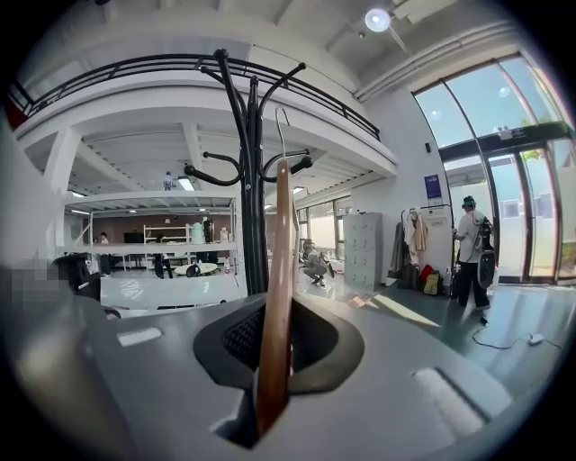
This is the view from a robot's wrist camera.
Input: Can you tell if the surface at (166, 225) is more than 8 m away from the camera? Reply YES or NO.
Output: NO
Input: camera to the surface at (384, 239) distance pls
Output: about 2.67 m
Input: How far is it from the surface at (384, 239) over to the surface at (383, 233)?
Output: about 0.12 m
